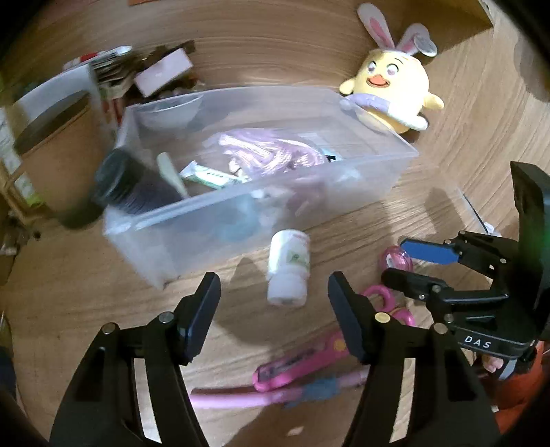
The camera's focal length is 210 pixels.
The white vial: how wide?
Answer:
About 27 millimetres.
